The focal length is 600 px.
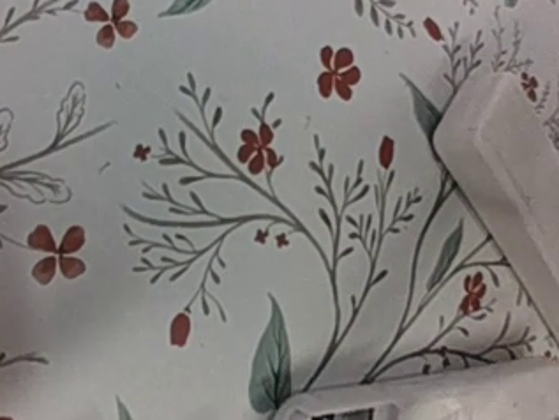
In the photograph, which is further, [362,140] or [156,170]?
[362,140]

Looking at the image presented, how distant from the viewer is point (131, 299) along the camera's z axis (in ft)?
0.45

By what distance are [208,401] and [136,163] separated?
6.3 cm

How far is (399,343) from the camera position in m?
0.19

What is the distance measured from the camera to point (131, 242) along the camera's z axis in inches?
5.35

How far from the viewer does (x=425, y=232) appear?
7.60 inches

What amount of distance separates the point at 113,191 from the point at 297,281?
57 millimetres

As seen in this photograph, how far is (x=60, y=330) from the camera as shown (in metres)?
0.13

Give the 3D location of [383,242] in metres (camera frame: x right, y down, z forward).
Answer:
(0.032, 0.010, 0.182)

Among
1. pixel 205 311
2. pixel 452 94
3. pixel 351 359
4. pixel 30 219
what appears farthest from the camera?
pixel 452 94

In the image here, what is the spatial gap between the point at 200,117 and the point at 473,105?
9.1 cm

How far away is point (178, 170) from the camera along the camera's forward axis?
142 mm

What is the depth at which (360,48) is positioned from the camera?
175 mm

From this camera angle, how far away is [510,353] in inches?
8.90

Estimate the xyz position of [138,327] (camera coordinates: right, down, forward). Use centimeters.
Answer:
(-3.3, 2.8, 13.7)

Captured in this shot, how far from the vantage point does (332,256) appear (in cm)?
17.0

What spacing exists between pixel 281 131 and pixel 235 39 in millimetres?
27

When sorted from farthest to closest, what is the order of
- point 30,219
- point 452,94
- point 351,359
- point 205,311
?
point 452,94, point 351,359, point 205,311, point 30,219

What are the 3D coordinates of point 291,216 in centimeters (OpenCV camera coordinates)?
(0.3, 0.2, 16.2)

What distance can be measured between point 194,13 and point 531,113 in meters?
0.12

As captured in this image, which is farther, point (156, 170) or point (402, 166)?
point (402, 166)

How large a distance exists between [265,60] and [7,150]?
0.232 ft

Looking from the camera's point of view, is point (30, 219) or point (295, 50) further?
point (295, 50)
